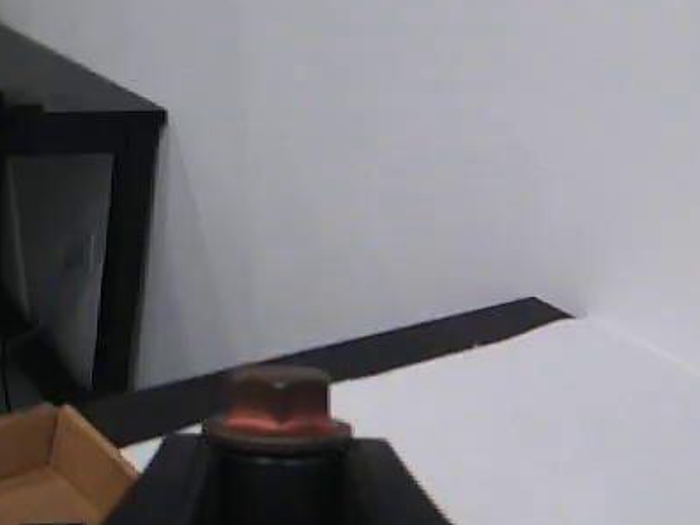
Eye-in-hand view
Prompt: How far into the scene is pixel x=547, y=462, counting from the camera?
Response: about 633 mm

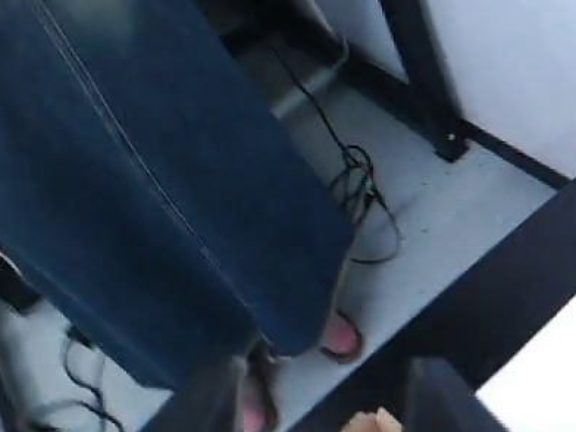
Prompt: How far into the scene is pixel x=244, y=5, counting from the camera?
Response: about 2033 mm

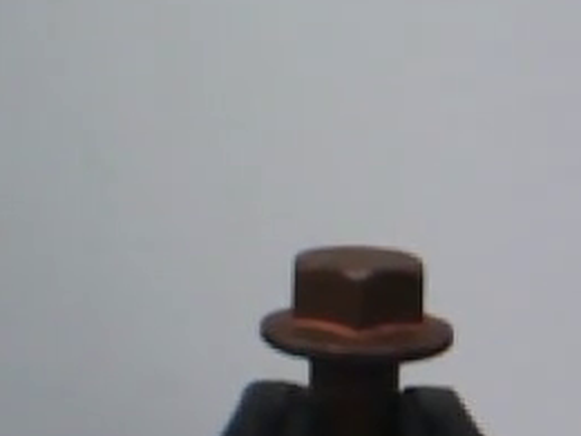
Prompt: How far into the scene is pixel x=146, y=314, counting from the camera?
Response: about 942 mm

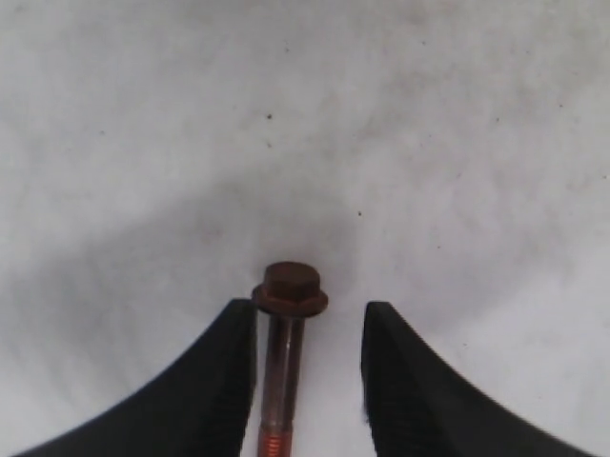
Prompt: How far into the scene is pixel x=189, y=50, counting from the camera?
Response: about 114 mm

